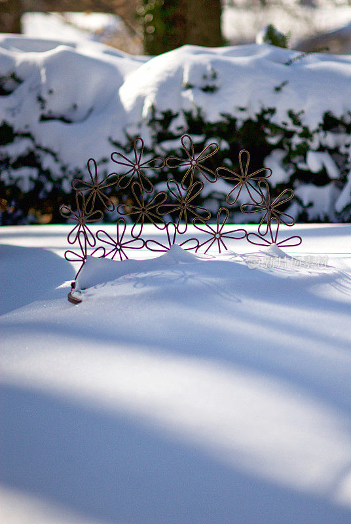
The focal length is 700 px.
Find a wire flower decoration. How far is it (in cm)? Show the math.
Position in the image: (171, 205)
Edges: (59, 211), (291, 198)
Size in pixels = √((291 - 59)² + (211 - 198)²) = 232 px
Actual size ≈ 100.5 cm
Distance = focal length × actual size / size in pixels = 700 × 100.5 / 232 = 303.2 cm
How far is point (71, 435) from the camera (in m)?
1.745
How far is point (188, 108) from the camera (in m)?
3.641
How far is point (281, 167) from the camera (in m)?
3.599
